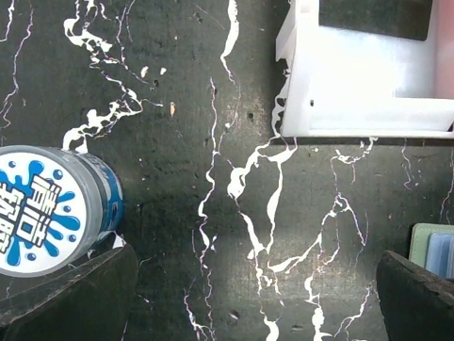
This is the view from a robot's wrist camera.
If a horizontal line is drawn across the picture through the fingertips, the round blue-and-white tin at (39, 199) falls above it.
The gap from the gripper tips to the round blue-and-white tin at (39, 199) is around 11.4 cm.
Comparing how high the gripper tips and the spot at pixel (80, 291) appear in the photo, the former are higher.
